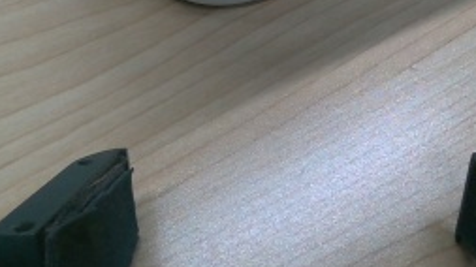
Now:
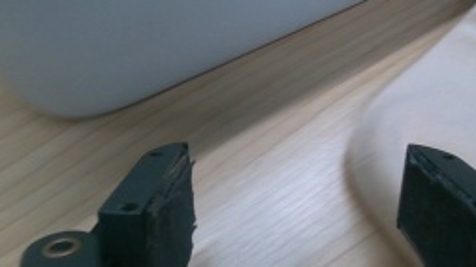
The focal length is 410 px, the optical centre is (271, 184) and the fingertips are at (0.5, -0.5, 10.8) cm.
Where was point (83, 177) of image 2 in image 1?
[210, 75]
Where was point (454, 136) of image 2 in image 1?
out of view
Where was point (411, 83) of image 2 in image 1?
out of view
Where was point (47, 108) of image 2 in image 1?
out of view
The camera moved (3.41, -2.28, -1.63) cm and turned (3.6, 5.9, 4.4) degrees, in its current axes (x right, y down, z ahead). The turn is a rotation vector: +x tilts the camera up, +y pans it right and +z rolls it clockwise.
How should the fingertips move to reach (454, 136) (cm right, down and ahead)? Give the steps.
In image 1: out of view, so can't triangulate
Depth: about 15.2 cm
Right of the camera = (x - centre x) * depth / focal length = (454 - 271) * 15.2 / 410 = 6.8 cm
Down from the camera = (y - centre y) * depth / focal length = (136 - 184) * 15.2 / 410 = -1.8 cm
Offset = (right, down, depth) - fingertips = (6.8, -1.8, 15.2) - (0.5, -0.5, 10.8) = (6.3, -1.3, 4.4) cm
Between the fingers? no
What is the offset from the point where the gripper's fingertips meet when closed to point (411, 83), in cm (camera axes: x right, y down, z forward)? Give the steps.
In image 1: out of view, so can't triangulate
Depth: about 16.3 cm
Right of the camera = (x - centre x) * depth / focal length = (411 - 271) * 16.3 / 410 = 5.6 cm
Down from the camera = (y - centre y) * depth / focal length = (83 - 184) * 16.3 / 410 = -4.0 cm
Offset = (right, down, depth) - fingertips = (5.6, -4.0, 16.3) - (0.5, -0.5, 10.8) = (5.1, -3.5, 5.5) cm
Between the fingers? no
